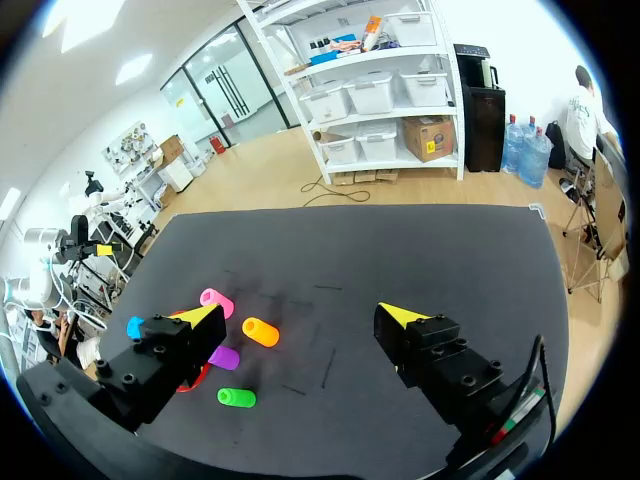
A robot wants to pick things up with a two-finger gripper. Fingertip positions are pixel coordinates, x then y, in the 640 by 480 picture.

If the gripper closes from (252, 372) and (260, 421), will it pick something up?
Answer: No

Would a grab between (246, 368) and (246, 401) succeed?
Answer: No

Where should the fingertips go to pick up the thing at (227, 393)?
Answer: [[239, 382], [240, 414]]

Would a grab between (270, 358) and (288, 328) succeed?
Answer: No

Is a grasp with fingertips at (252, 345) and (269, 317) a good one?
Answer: Yes

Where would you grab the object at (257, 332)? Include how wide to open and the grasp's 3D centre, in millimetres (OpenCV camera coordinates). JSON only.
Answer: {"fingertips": [[256, 348], [271, 318]], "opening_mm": 50, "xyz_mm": [-61, 142, 271]}

